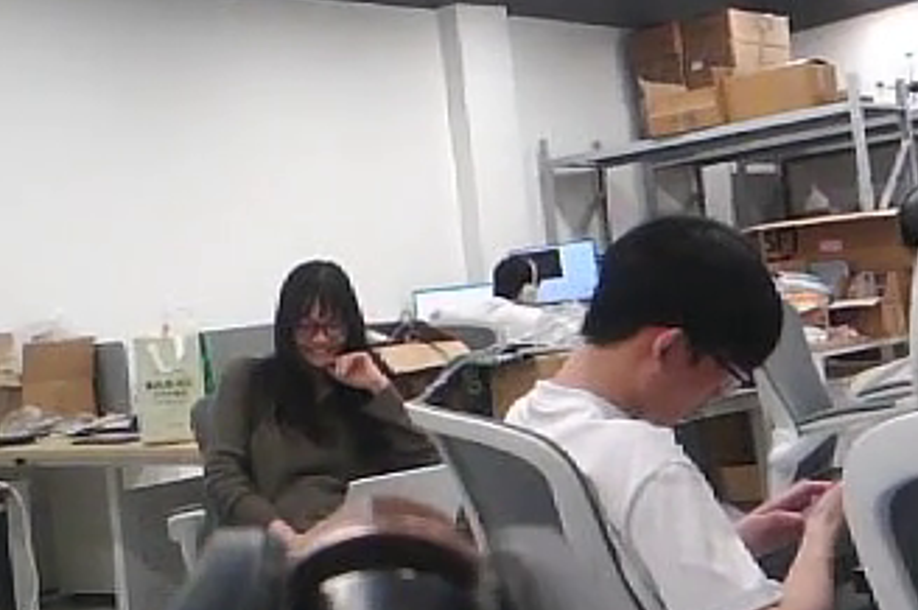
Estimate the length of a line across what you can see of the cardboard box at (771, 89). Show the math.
Physical size: about 58.3 cm
Edges: (722, 99), (838, 78)
Size in the image = sqrt((838 - 722)^2 + (99 - 78)^2) = 118 px
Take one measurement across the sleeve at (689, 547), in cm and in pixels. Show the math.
Physical size: about 12.2 cm
Edges: (647, 569), (734, 526)
Size in the image = sqrt((734 - 647)^2 + (569 - 526)^2) = 97 px
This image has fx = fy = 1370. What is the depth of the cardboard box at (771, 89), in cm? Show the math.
Depth = focal length * physical size / size in the image = 1370 * 58.3 / 118 = 676.9 cm
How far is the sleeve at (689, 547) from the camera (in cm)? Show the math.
Depth = focal length * physical size / size in the image = 1370 * 12.2 / 97 = 172.3 cm
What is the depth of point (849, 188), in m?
7.185
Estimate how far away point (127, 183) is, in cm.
615.1
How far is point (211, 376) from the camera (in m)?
4.319
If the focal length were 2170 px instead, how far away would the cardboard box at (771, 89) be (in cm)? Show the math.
Depth = focal length * physical size / size in the image = 2170 * 58.3 / 118 = 1072.1 cm
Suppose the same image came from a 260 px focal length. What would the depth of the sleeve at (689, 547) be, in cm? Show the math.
Depth = focal length * physical size / size in the image = 260 * 12.2 / 97 = 32.7 cm
